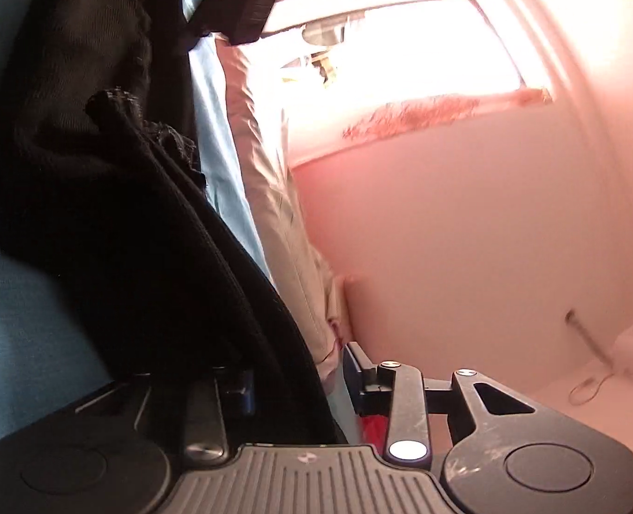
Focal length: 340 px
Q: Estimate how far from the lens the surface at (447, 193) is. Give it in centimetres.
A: approximately 144.5 cm
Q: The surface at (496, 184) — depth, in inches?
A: approximately 56.1 in
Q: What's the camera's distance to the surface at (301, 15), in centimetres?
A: approximately 166.7 cm
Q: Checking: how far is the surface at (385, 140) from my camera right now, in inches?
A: approximately 58.8 in
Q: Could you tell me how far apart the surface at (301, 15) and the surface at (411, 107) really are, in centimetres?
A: approximately 89.2 cm
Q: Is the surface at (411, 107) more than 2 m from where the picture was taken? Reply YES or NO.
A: NO
